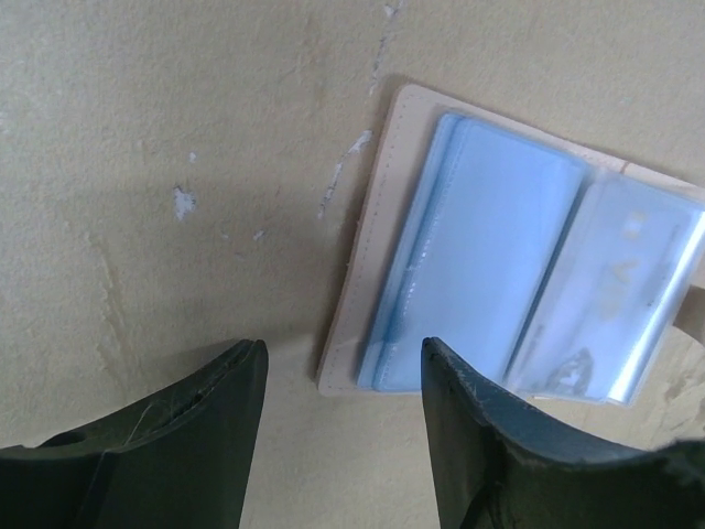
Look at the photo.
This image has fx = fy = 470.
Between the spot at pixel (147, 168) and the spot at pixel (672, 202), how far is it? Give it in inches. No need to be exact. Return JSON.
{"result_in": 7}
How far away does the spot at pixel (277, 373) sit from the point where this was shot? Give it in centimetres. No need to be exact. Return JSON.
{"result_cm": 16}
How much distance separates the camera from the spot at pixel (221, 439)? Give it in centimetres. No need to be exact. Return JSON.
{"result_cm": 10}
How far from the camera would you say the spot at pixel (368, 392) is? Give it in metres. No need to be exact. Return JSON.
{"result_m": 0.18}
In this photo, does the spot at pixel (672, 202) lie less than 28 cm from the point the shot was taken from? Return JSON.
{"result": true}
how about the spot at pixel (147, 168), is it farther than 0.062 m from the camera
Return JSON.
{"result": true}
